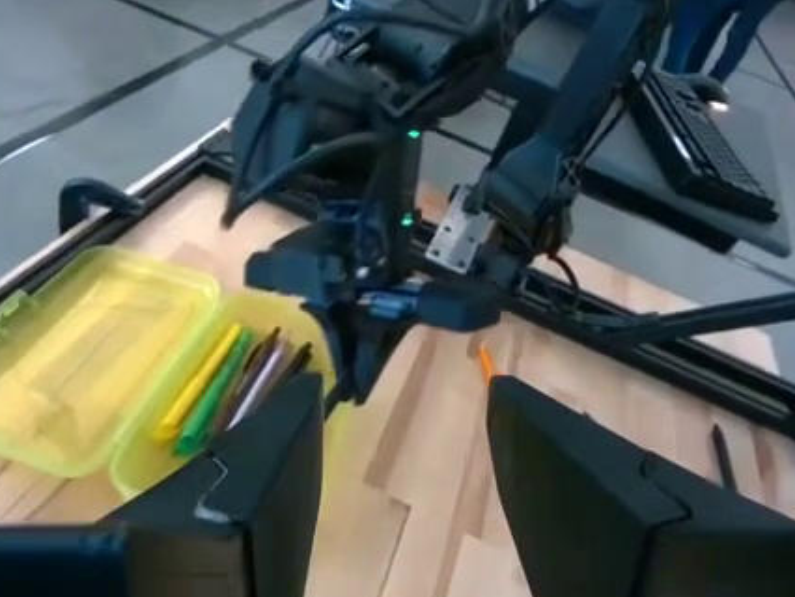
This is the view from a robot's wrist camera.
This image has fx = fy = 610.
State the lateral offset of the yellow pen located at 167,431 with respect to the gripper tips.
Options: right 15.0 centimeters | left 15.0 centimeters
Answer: left 15.0 centimeters
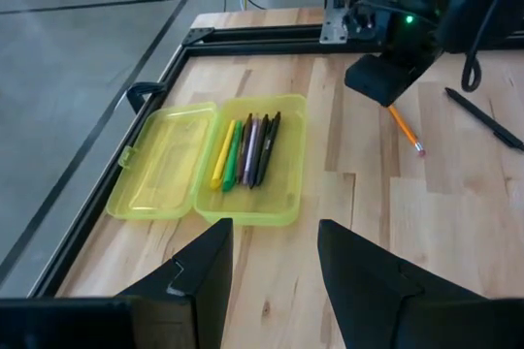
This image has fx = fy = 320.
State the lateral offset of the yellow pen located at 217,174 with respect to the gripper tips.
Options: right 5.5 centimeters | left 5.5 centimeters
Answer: left 5.5 centimeters
